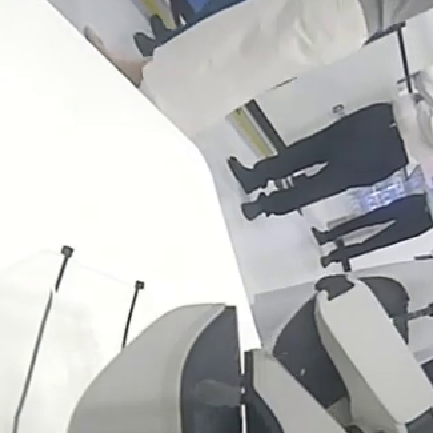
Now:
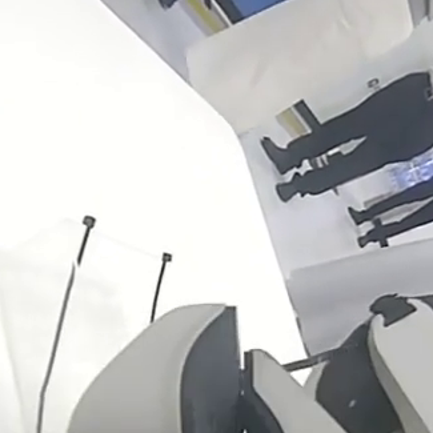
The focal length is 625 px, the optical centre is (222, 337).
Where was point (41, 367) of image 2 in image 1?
[16, 389]
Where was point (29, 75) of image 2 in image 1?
[8, 98]
